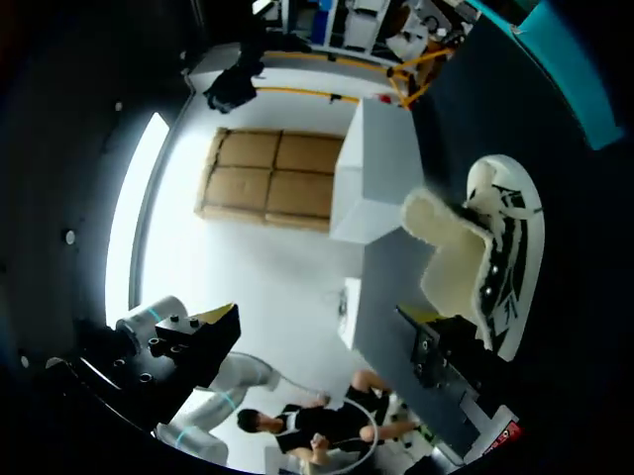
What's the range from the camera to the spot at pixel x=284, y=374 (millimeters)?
about 1421 mm

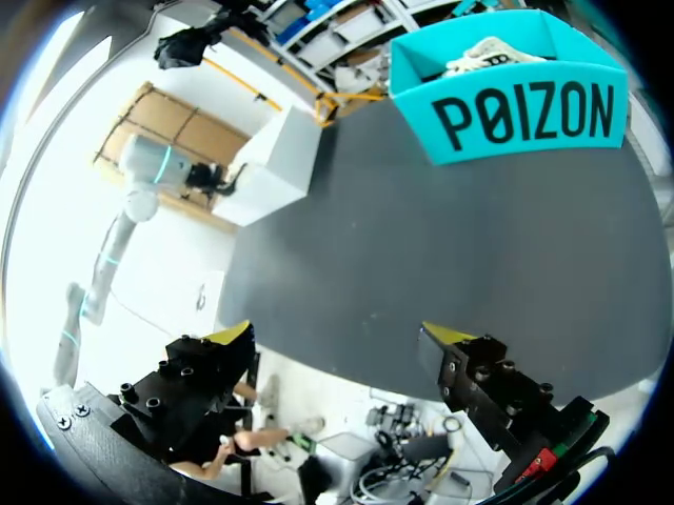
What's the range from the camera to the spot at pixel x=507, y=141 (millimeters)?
about 228 mm

